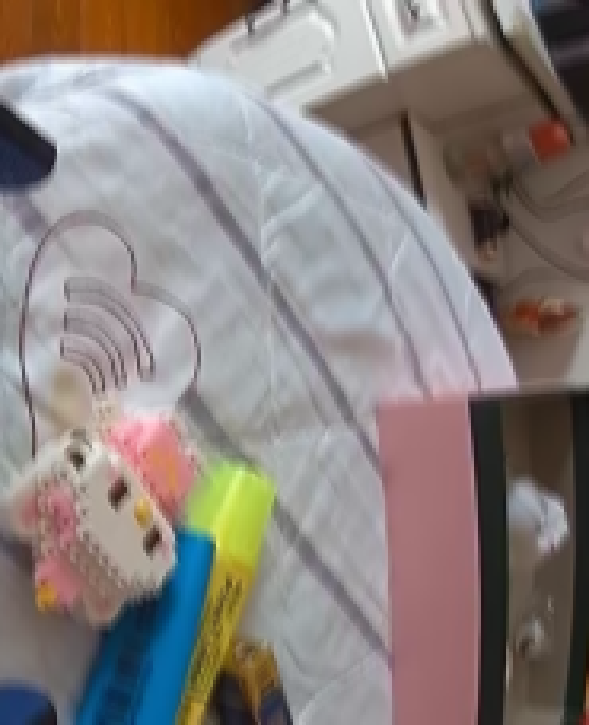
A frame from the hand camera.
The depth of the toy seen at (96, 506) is 122 mm.
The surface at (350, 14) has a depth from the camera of 972 mm.
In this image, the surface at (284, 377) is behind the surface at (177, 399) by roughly 41 mm.
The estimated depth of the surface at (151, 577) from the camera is 135 mm.
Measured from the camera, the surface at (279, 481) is 209 mm away.
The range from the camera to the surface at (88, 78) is 184 mm.
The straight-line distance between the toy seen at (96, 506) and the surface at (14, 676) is 52 mm.
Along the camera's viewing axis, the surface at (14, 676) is 120 mm out.
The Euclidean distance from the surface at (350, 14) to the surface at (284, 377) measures 1005 mm.
